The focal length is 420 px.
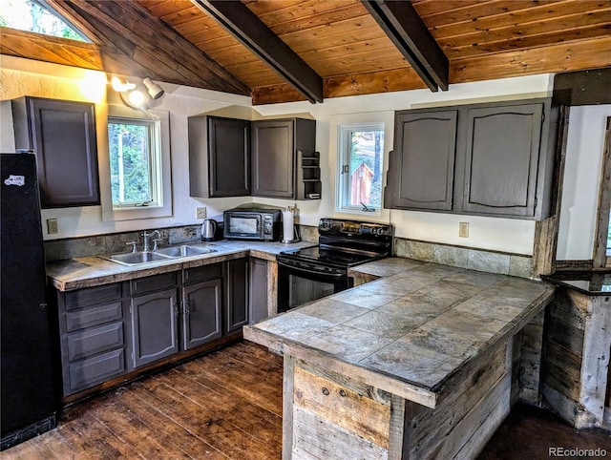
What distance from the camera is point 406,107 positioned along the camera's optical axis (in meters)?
3.33

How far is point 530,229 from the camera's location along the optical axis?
284 centimetres

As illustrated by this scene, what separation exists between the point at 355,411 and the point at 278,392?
144 centimetres

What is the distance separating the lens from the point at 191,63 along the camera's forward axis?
12.3 feet

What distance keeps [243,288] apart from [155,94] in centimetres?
182

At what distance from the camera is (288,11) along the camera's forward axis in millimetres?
2904

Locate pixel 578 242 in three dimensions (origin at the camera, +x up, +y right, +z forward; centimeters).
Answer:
(-9, 191, 295)

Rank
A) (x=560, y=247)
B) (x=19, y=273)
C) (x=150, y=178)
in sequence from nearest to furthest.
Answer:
(x=19, y=273) < (x=560, y=247) < (x=150, y=178)

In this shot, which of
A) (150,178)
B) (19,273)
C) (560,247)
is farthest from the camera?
(150,178)

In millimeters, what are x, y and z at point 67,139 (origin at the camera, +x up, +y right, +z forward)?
(606, -1601, 2822)

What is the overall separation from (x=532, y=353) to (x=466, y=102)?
1.79m

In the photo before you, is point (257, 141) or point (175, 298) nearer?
point (175, 298)

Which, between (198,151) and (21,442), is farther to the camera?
(198,151)

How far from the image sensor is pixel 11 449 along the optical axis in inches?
94.2

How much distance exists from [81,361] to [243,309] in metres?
1.41

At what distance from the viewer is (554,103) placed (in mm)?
2557

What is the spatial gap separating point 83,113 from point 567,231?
346 centimetres

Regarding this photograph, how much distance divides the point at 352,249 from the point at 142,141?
2.03 meters

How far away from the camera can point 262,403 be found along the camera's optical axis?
9.42 ft

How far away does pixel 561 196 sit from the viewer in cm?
289

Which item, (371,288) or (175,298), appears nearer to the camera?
(371,288)

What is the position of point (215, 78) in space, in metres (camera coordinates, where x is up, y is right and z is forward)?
(1.44, -0.86, 3.98)

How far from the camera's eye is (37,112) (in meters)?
2.67
